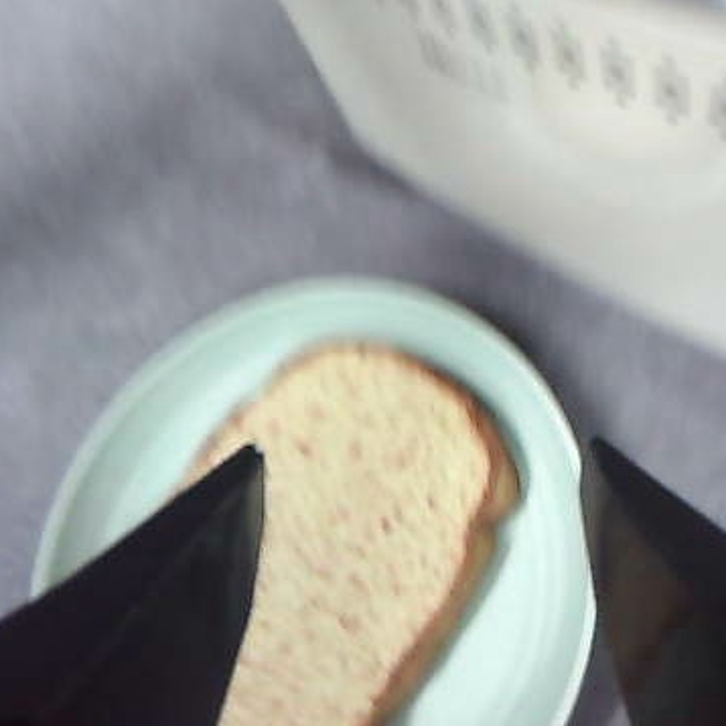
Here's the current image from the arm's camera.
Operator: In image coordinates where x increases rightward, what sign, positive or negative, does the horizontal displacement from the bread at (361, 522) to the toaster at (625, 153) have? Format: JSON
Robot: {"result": "positive"}
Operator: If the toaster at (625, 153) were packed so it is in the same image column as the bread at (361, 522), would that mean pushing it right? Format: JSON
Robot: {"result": "no"}
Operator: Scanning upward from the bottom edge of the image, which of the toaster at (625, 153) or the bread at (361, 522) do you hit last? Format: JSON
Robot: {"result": "the toaster"}
